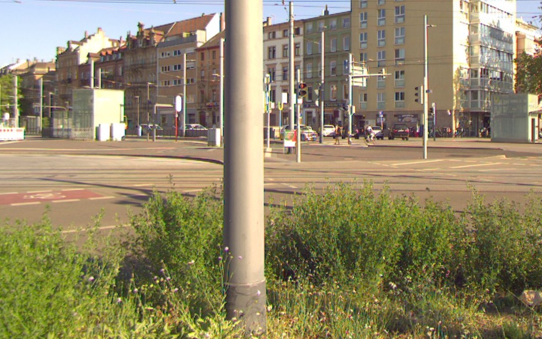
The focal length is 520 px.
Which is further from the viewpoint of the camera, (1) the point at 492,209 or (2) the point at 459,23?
(2) the point at 459,23

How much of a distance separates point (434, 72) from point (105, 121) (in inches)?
1531

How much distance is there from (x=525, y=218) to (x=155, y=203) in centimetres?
653

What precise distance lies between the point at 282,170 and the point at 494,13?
201 ft

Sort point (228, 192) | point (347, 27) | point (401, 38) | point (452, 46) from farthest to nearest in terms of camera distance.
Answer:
point (347, 27) → point (401, 38) → point (452, 46) → point (228, 192)

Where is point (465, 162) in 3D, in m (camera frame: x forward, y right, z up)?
(18.58, 7.13, 0.21)

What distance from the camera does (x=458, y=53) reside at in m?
61.9

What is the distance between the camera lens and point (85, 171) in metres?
16.1

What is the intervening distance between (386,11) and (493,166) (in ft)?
176

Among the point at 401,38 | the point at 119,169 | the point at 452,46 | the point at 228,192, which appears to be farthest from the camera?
the point at 401,38

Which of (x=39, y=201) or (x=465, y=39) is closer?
(x=39, y=201)

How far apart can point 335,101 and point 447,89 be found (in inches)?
684

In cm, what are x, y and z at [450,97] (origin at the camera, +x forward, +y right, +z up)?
(6085, 2181, 827)

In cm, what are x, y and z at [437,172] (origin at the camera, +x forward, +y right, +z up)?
(1495, 489, -11)

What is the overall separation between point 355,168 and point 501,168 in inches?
192

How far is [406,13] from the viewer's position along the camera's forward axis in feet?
210

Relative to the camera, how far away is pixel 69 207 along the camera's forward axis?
9537 mm

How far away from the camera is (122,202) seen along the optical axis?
10038 millimetres

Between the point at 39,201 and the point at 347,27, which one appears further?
the point at 347,27

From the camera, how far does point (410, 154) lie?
74.5 feet

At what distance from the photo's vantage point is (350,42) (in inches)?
2791

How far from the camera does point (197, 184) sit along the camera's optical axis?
5.32m

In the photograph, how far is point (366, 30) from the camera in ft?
226
